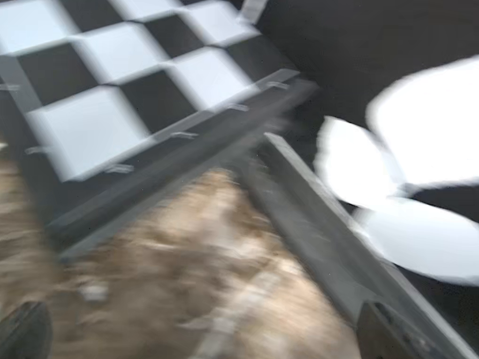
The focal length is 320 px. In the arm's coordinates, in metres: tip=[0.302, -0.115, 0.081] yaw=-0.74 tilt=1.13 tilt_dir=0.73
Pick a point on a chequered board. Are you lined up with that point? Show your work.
Chequered board: pixel (94, 40)
Spot straight below the gripper: (169, 342)
Gap right in the image ≈ -0.062 m
Gap up in the image ≈ 0.139 m
Image right, in the arm's axes = (cos(yaw), sin(yaw)) = (cos(-0.74), sin(-0.74)) = (0.738, -0.674)
Image up, in the arm's axes = (-sin(yaw), cos(yaw)) = (0.674, 0.738)
Move = gap right * image right + gap up * image up = -0.062 * (0.738, -0.674) + 0.139 * (0.674, 0.738) = (0.048, 0.144) m
Goal = tip + move = (0.302, -0.115) + (0.048, 0.144) = (0.350, 0.029) m
Length of the move = sqrt(0.048^2 + 0.144^2) = 0.152 m
Lined up (within 0.02 m)? 0.152 >= 0.02, so no
